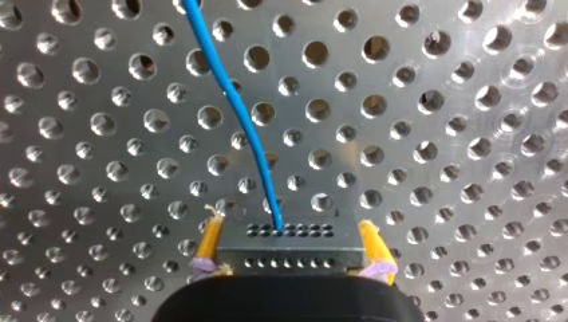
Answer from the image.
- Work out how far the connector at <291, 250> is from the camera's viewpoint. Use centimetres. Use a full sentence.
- The distance from the camera to the connector at <291, 250> comes out to 10.7 centimeters.
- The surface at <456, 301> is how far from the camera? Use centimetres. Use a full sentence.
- The surface at <456, 301> sits 19.6 centimeters from the camera.
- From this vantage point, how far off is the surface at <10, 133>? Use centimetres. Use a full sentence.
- The estimated depth of the surface at <10, 133> from the camera is 15.6 centimeters.
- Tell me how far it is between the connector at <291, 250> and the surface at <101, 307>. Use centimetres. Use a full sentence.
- The distance separating the connector at <291, 250> and the surface at <101, 307> is roughly 13.7 centimeters.
